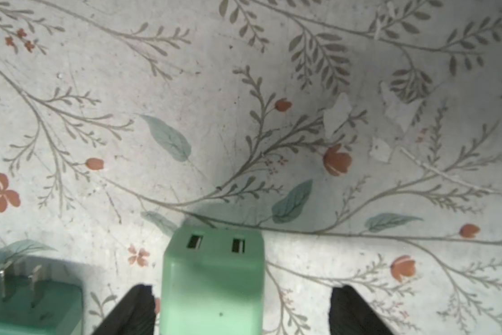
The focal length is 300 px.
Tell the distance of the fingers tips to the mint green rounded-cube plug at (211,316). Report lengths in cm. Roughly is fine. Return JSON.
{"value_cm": 3}
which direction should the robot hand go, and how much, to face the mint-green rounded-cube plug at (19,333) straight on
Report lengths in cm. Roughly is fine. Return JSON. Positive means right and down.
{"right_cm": -9, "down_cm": 4}
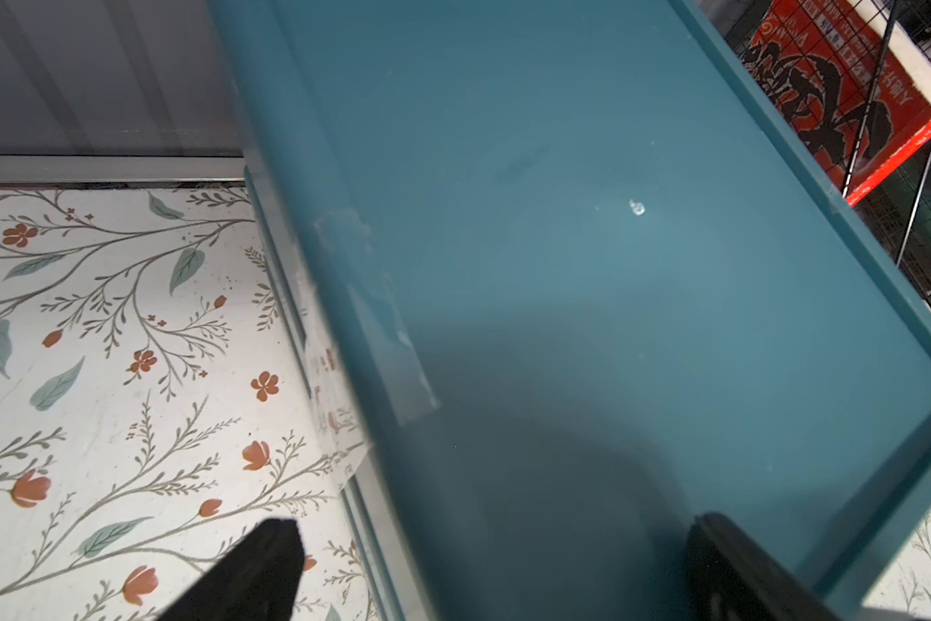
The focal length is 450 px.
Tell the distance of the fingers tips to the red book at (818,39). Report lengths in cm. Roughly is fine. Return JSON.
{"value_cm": 37}
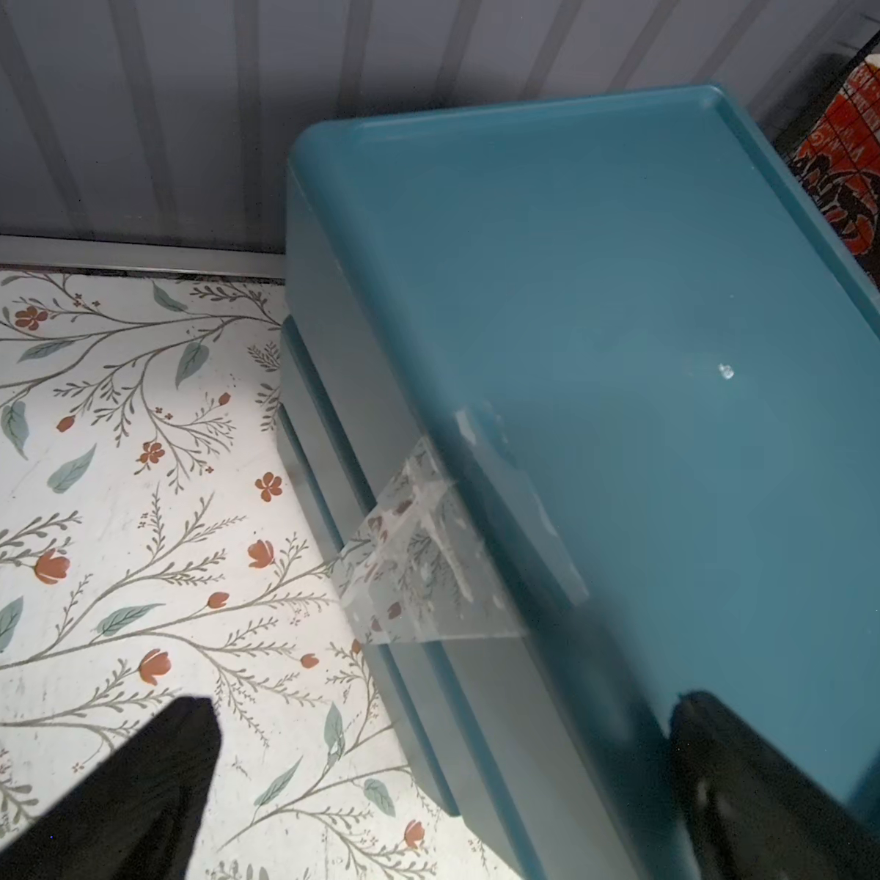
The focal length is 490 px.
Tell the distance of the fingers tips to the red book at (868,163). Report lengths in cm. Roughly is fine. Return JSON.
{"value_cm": 41}
